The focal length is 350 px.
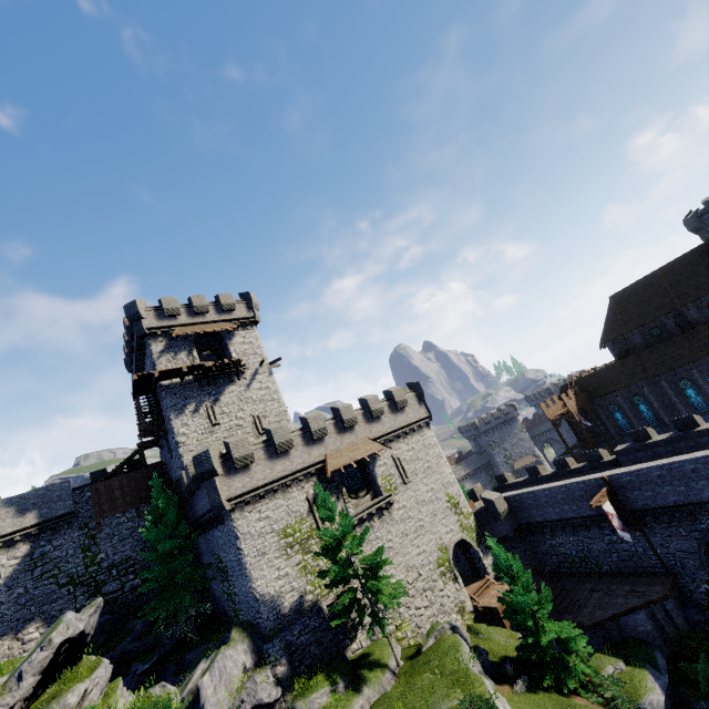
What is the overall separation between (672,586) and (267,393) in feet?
107

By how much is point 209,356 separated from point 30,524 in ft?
67.0

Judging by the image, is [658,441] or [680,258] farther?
[680,258]

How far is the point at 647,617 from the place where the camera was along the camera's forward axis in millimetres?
22203

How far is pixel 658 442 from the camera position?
26031 millimetres

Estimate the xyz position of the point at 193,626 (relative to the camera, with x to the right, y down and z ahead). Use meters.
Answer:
(-11.54, 19.47, 25.38)

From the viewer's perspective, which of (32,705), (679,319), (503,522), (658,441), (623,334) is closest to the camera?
(32,705)

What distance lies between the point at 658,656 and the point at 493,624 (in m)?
9.99

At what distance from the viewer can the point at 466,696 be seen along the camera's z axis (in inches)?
635

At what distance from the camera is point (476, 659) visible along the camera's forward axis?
59.6ft

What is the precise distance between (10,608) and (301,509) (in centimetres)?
2164

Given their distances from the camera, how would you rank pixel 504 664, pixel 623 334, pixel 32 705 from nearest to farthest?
pixel 32 705 < pixel 504 664 < pixel 623 334

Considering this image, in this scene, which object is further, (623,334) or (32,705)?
(623,334)

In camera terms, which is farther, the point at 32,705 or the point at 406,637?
the point at 406,637

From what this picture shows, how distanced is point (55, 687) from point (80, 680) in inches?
54.3

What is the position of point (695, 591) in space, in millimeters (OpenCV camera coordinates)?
(22387, 15543, 23297)

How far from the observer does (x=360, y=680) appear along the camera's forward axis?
1881cm

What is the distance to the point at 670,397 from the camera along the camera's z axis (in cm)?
4197

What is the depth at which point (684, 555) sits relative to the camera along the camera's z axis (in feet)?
76.9

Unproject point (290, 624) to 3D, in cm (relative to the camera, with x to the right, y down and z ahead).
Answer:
(-379, 1606, 2111)

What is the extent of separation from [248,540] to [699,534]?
94.0 feet

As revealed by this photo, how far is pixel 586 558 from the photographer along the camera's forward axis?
2836 centimetres

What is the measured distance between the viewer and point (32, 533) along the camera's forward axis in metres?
26.8
